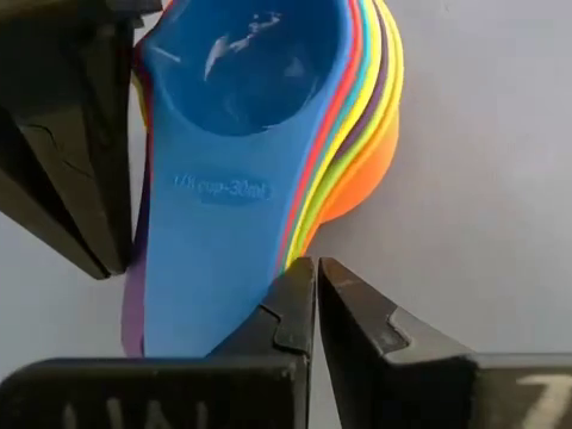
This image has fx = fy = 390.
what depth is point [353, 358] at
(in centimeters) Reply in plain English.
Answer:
7.0 cm from the camera.
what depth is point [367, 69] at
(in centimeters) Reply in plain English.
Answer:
10.1 cm from the camera.
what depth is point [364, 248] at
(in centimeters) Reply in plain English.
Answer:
17.0 cm from the camera.
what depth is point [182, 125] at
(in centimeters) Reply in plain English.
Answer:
9.8 cm from the camera.
